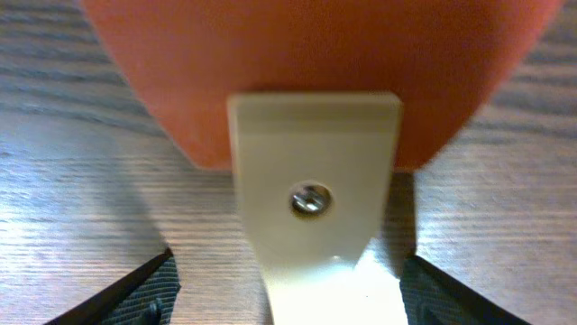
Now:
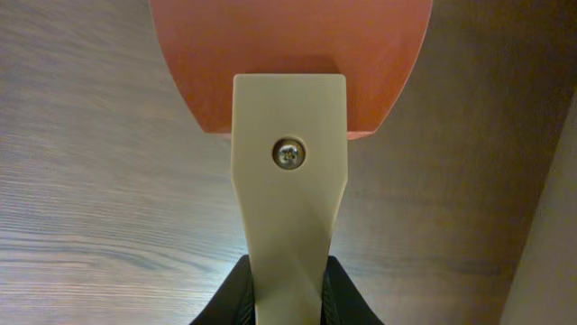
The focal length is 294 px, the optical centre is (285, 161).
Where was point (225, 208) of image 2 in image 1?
out of view
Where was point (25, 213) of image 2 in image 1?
out of view
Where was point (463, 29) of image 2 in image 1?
out of view
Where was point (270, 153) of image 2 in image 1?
moved
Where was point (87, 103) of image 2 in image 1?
out of view
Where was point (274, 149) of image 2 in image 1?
moved
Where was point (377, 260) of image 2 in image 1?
out of view
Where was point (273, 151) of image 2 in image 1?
moved
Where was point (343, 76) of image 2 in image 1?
moved
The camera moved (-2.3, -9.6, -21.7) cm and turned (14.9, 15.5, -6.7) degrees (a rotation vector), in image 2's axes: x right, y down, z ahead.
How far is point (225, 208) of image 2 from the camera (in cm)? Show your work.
Match in image 1: out of view, so can't triangulate
Depth by eye ≈ 26.6 cm
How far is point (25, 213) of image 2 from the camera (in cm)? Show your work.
Match in image 1: out of view, so can't triangulate
Depth by eye ≈ 23.0 cm
